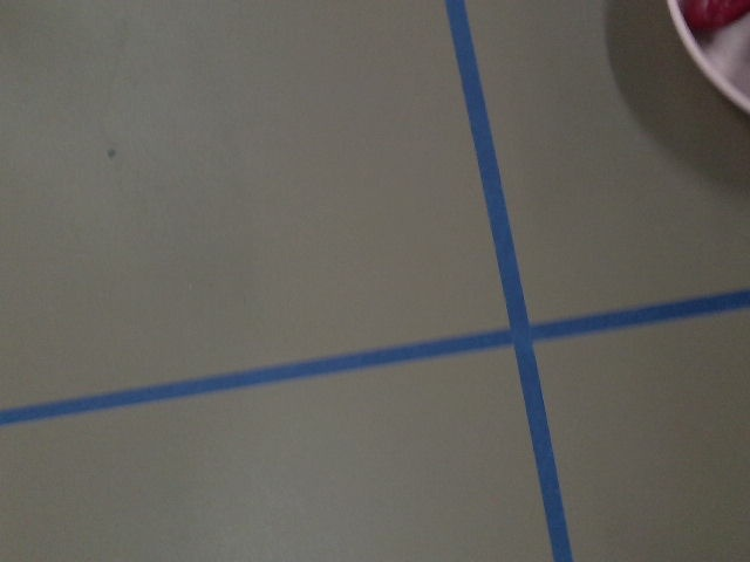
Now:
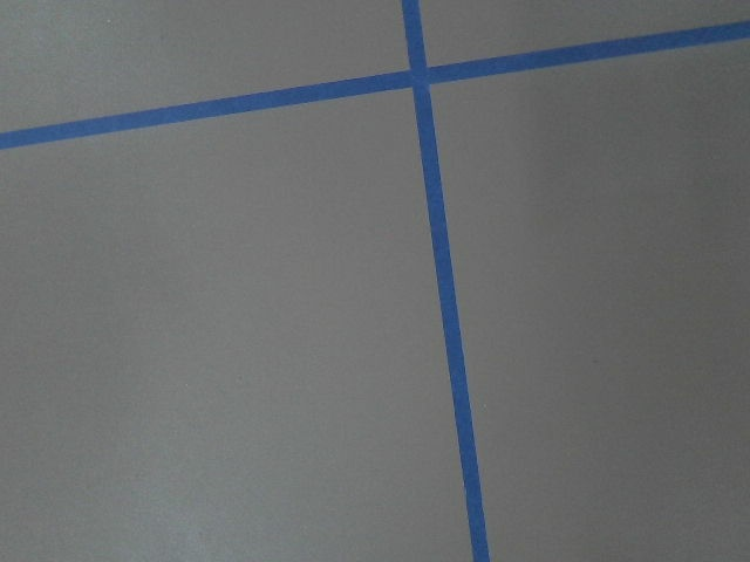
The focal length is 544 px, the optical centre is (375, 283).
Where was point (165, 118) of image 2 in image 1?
[251, 377]
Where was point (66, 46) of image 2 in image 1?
[149, 307]
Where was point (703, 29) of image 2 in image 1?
out of view
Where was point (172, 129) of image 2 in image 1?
[258, 387]
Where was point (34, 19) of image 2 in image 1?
[117, 281]
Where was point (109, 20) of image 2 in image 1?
[190, 280]
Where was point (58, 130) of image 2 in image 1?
[145, 391]
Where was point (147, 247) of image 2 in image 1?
[238, 507]
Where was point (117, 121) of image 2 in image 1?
[203, 380]
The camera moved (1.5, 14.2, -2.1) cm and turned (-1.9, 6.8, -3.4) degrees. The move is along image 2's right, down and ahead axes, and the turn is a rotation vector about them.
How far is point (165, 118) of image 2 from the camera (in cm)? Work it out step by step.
Same point in image 1: (251, 377)
Lens distortion: small
With the camera's turn undone = (251, 377) rotated by (1.9, -6.8, 3.4) degrees = (177, 352)
Parallax in y = 352 − 118 = 234 px
Pixels from centre = 352 − 283 = 69 px
Depth = (focal length × move down − pixels from centre × move ahead) / parallax = (544 × 14.2 − 69 × (-2.1)) / 234 = (7724.8 − (-144.9)) / 234 = 7869.7 / 234 = 33.6 cm
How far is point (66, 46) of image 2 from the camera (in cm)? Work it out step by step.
Same point in image 1: (149, 307)
Lens distortion: small
With the camera's turn undone = (149, 307) rotated by (1.9, -6.8, 3.4) degrees = (69, 274)
Parallax in y = 274 − 46 = 228 px
Pixels from centre = 274 − 283 = -9 px
Depth = (focal length × move down − pixels from centre × move ahead) / parallax = (544 × 14.2 − (-9) × (-2.1)) / 228 = (7724.8 − 18.9) / 228 = 7705.9 / 228 = 33.8 cm
